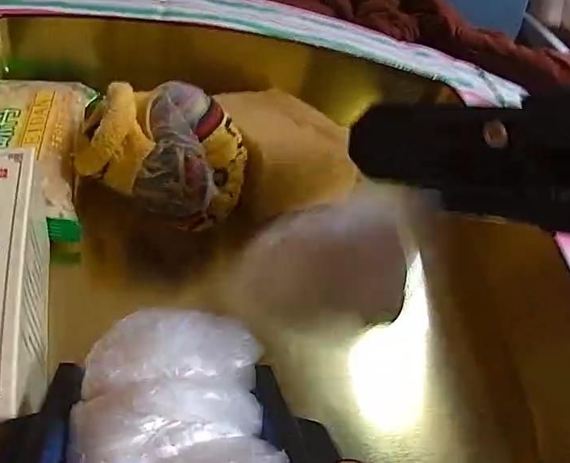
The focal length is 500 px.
| the yellow-green packet seen at x=20, y=119 z-depth (meters) | 0.195 |
| distance from camera to the gold tray seen at x=488, y=458 (meters) | 0.182 |
| distance from camera to the spot at x=549, y=335 (meters) | 0.199 |
| camera proximity the spot at x=151, y=164 vs the spot at x=429, y=185 | spot at x=429, y=185 |
